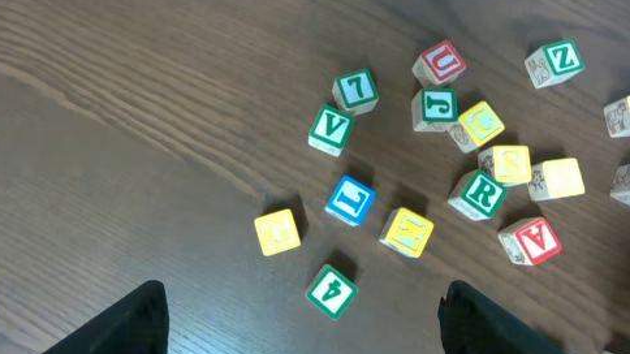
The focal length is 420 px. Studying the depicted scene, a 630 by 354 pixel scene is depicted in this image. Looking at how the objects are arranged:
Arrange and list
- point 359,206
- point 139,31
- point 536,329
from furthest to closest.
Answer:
1. point 139,31
2. point 536,329
3. point 359,206

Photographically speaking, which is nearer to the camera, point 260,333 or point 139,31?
point 260,333

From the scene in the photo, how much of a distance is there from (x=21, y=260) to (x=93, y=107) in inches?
5.64

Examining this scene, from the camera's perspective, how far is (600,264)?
1.218 feet

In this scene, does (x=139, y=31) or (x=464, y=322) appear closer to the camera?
(x=464, y=322)

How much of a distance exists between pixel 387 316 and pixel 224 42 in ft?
0.93

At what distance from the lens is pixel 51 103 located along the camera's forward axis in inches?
14.57

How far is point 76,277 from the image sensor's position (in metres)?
0.35

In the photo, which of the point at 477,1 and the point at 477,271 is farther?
the point at 477,1

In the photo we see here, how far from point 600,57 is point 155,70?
419mm

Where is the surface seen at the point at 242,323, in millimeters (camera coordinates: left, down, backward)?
(60, 119, -349)

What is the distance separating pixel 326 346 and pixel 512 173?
0.678ft

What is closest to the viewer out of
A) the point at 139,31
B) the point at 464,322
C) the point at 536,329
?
the point at 464,322

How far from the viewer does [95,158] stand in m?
0.36

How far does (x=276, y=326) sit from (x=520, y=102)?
29.4 centimetres

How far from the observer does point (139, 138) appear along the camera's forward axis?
369mm

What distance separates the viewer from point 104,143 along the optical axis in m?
0.37

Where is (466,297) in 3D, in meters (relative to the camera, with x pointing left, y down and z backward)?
(-0.030, 0.024, -0.086)

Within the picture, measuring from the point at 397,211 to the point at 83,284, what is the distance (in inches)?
10.44

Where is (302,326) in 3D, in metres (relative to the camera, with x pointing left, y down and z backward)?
(0.011, 0.121, -0.351)

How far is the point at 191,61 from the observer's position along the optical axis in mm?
383

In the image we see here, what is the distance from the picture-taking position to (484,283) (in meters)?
0.36

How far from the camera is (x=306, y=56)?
389mm
